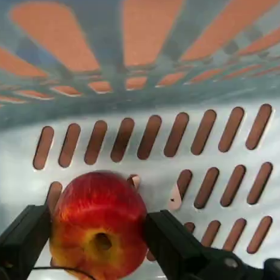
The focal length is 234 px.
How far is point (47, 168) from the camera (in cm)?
19.4
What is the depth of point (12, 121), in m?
0.189
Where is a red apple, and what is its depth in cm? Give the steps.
Pixel: (97, 202)
Edge pixels: (52, 225), (142, 225)
Apparent size = 142 − 52 = 90 px
True size ≈ 5.3 cm
Distance from the camera = focal length × true size / apparent size = 234 × 5.3 / 90 = 13.8 cm
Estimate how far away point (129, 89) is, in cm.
16.6
